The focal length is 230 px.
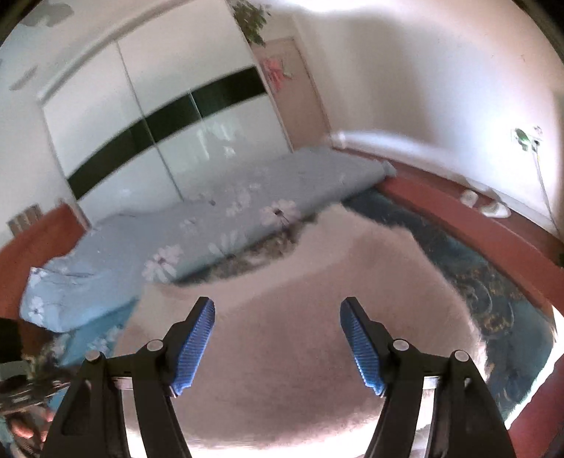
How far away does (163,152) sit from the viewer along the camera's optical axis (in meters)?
1.65

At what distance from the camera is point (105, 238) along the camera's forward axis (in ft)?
4.27

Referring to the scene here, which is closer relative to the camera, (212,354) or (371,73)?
(212,354)

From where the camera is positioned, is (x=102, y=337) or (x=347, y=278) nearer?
(x=347, y=278)

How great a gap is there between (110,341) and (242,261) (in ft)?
1.95

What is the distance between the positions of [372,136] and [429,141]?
904mm

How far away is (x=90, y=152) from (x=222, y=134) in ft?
4.18

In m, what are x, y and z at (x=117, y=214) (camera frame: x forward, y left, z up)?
(1.697, 1.506, 0.154)

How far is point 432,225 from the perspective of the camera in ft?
1.59

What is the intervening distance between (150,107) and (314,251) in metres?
1.97

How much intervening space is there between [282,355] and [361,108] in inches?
108.02

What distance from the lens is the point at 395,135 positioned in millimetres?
1966

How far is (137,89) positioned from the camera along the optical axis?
4.478ft

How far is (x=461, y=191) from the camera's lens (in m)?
1.33

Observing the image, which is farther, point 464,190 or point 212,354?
point 464,190

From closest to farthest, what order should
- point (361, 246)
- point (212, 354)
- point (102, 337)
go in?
point (212, 354)
point (361, 246)
point (102, 337)

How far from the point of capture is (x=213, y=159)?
1782mm

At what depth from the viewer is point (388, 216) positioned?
0.60 metres

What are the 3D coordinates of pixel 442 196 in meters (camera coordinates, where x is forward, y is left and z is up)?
(0.536, -0.463, 0.101)

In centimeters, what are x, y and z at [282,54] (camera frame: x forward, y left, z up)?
(269.4, -3.2, 265.8)

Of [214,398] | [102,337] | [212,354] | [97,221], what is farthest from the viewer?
[97,221]

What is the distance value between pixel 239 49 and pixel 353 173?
5.305ft

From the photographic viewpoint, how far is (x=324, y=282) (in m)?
0.18
